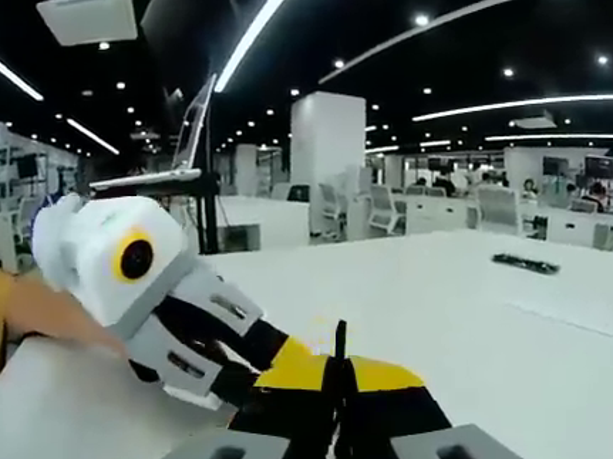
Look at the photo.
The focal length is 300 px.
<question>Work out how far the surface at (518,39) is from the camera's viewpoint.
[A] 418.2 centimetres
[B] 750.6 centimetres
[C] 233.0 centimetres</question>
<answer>C</answer>
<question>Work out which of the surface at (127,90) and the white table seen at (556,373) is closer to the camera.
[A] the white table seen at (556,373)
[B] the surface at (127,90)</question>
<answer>A</answer>
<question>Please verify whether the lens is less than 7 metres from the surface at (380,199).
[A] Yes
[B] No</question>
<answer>A</answer>
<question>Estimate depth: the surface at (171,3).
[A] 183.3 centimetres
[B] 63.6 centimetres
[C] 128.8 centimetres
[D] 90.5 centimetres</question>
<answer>B</answer>
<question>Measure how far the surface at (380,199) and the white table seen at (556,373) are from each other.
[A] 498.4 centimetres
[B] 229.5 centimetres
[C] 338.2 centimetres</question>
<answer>C</answer>
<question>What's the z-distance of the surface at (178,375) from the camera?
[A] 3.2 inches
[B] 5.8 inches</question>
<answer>B</answer>
